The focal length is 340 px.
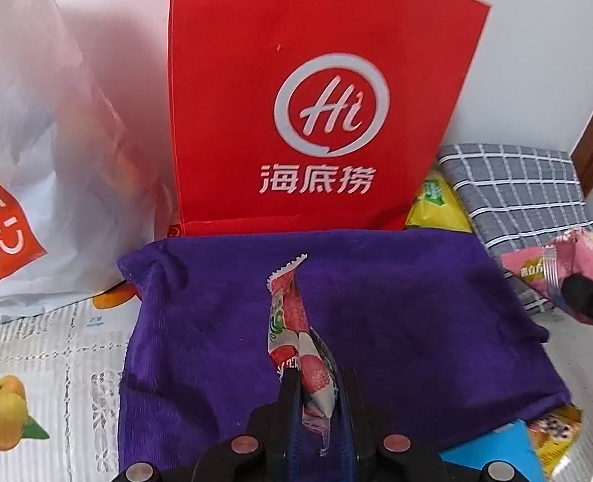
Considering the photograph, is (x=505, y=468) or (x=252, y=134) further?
(x=252, y=134)

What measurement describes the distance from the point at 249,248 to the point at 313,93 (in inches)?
5.57

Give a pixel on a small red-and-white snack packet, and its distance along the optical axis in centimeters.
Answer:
(296, 334), 11.4 centimeters

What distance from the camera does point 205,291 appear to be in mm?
273

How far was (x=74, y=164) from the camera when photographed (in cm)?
18.0

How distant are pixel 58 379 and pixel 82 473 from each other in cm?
7.9

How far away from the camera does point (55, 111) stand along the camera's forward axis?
15.2 centimetres

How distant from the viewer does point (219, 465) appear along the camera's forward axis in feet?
0.20

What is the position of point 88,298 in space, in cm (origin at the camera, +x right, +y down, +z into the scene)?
(-18.8, 4.5, 26.4)

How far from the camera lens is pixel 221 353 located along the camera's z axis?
241mm

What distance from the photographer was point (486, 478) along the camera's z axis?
0.166 ft

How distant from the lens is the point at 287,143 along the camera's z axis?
0.25 meters

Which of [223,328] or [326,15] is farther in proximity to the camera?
[223,328]

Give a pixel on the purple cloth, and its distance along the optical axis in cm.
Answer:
[407, 317], 29.3 cm

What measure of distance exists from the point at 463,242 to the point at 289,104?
23.8 cm

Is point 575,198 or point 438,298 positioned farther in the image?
point 575,198

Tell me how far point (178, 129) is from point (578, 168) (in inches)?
27.11

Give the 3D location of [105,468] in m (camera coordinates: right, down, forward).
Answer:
(-0.133, 0.145, 0.164)

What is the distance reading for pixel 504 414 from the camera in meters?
0.22
